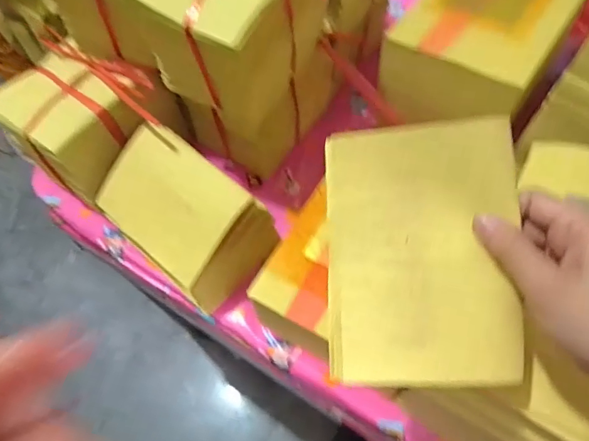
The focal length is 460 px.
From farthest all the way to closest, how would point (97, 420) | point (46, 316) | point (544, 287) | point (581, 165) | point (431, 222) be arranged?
1. point (46, 316)
2. point (97, 420)
3. point (581, 165)
4. point (431, 222)
5. point (544, 287)

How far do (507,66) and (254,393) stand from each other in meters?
0.98

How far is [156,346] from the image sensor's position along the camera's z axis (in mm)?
1220

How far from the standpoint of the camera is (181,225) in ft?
1.59

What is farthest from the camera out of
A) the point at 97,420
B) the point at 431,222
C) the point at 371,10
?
the point at 97,420

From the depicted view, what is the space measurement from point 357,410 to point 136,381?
885 mm

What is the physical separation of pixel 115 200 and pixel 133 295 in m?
0.81

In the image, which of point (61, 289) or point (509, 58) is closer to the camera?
point (509, 58)

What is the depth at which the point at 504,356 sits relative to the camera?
0.902ft

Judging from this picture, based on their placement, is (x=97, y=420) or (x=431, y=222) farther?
(x=97, y=420)

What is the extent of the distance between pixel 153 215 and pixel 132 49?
0.18 metres

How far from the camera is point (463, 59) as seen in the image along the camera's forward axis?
18.49 inches

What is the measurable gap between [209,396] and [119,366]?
24.7cm

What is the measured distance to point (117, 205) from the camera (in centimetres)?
51.8

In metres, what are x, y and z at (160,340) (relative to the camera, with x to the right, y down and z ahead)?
(-0.356, 0.319, 1.226)

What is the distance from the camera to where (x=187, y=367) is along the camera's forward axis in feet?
3.96

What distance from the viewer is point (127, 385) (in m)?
1.18

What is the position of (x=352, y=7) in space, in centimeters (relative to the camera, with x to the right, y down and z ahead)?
(7.1, -26.1, 55.8)

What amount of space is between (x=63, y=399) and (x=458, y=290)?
3.882 feet

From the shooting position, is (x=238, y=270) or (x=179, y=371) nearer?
(x=238, y=270)

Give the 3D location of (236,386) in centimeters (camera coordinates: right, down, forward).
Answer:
(-15.0, 43.1, 118.7)

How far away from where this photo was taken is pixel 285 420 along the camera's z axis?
3.730ft

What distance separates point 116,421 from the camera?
1.14m
